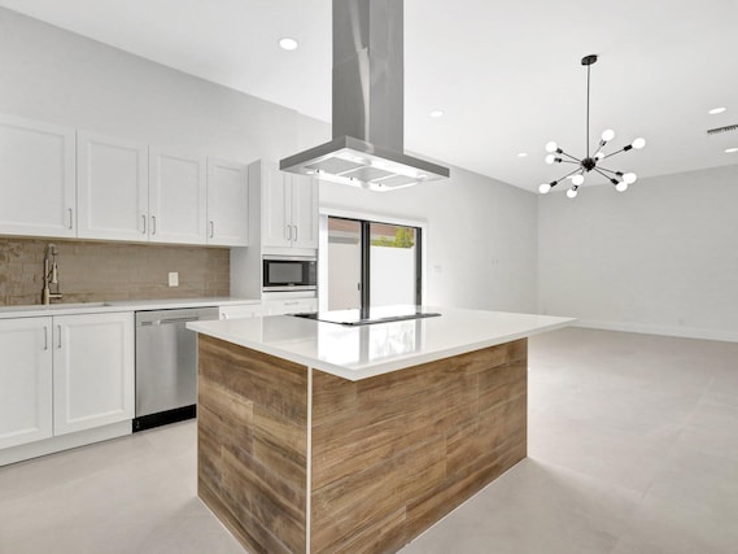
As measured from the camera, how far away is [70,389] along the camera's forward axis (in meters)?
2.55

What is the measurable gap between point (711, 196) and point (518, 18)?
6.49 meters

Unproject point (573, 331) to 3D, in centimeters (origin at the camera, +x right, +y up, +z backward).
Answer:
(393, -105, -799)

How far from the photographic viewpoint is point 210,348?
2006 mm

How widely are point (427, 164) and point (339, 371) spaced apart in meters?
1.50

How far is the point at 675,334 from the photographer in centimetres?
757

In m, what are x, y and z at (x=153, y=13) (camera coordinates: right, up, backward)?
(-1.46, 1.79, -2.71)

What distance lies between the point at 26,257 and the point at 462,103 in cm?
406

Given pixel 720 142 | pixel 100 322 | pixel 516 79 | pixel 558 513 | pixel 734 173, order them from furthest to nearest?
pixel 734 173 > pixel 720 142 > pixel 516 79 > pixel 100 322 > pixel 558 513

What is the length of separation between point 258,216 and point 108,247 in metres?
1.21

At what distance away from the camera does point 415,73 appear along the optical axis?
362cm

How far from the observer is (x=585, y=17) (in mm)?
2889

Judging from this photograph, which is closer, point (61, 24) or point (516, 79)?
point (61, 24)

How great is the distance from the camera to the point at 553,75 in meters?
3.73

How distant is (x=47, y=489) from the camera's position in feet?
6.97

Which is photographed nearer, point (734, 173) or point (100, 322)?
point (100, 322)

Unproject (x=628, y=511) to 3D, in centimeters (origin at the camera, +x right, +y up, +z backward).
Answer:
(127, -115, -205)

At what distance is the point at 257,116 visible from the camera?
159 inches

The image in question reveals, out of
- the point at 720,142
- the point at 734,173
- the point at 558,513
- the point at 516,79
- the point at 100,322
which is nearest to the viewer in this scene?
the point at 558,513

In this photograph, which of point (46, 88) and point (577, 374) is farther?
point (577, 374)

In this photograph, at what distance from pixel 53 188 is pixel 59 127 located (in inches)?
16.3

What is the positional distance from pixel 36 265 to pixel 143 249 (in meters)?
0.73

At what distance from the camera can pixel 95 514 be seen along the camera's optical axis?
191cm
